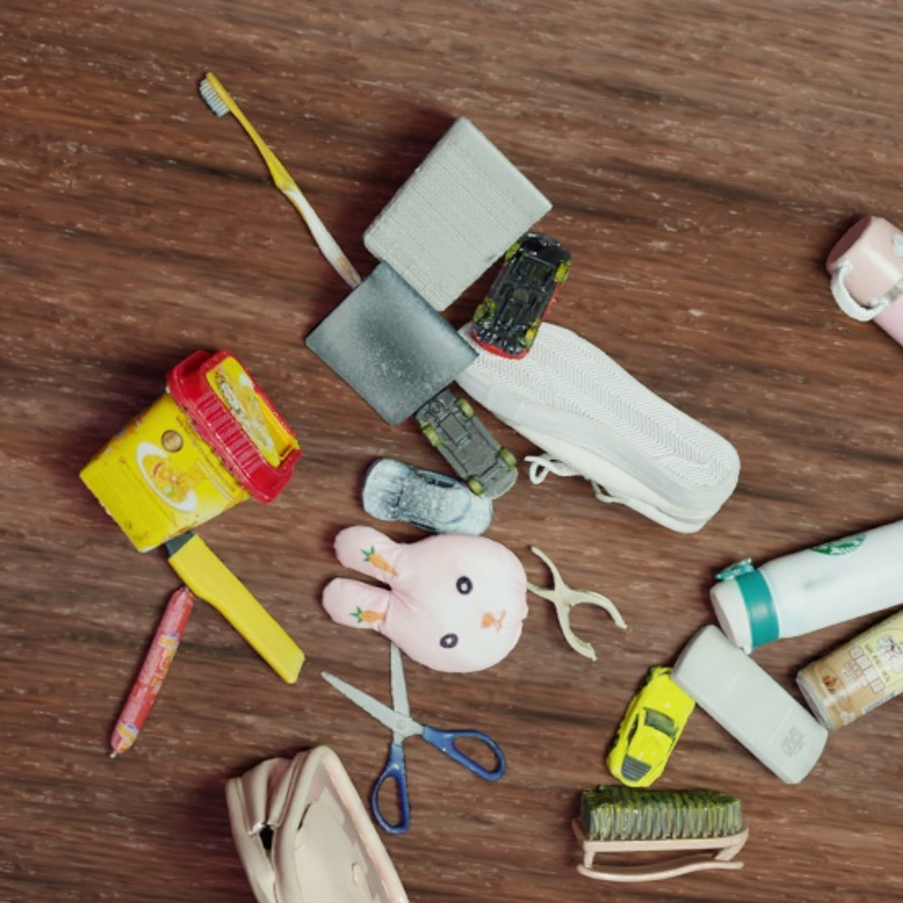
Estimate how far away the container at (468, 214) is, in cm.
109.6
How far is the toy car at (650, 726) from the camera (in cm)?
123.9
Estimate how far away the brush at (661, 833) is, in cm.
124.7
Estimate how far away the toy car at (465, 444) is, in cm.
115.4
